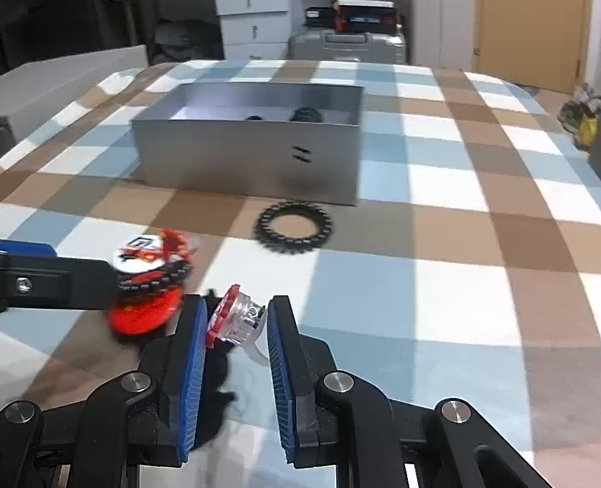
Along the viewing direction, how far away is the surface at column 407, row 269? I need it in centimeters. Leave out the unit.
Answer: 23.9
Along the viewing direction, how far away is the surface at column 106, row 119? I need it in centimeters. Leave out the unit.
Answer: 46.0
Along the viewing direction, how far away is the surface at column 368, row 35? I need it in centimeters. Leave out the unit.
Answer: 131.6
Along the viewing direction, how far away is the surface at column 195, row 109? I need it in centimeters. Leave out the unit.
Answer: 36.4
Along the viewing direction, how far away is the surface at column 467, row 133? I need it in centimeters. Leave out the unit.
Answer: 39.2
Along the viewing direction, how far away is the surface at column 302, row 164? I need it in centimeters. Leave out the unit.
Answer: 27.6
